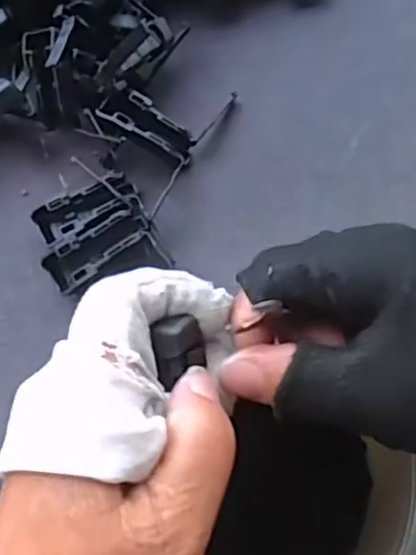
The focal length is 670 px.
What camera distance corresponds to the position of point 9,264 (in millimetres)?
322

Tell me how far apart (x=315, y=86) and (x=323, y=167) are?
1.96 inches

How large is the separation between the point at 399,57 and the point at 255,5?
85 mm

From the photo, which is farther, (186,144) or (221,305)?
(186,144)

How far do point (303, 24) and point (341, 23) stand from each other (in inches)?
0.82

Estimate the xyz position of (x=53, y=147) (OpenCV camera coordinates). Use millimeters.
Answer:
(-78, -66, 337)

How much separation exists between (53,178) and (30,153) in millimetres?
19

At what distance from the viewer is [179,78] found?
1.122ft

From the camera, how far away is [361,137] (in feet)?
1.065

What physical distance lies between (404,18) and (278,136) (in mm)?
102

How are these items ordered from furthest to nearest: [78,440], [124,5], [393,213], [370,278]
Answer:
1. [124,5]
2. [393,213]
3. [370,278]
4. [78,440]

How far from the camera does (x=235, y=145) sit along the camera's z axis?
32.9 centimetres

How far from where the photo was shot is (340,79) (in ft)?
1.111

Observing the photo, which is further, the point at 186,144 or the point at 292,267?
the point at 186,144

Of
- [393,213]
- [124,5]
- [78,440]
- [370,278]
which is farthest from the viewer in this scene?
[124,5]

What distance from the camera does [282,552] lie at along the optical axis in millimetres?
614

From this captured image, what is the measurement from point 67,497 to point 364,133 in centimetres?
22.3

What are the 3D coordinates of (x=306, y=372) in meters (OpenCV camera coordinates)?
(0.032, 0.030, 0.216)

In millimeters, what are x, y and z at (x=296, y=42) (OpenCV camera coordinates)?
(48, -126, 347)

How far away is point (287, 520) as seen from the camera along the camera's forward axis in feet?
2.030

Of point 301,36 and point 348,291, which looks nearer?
point 348,291

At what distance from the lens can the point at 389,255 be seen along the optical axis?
21.7 cm

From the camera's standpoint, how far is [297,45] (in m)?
0.347
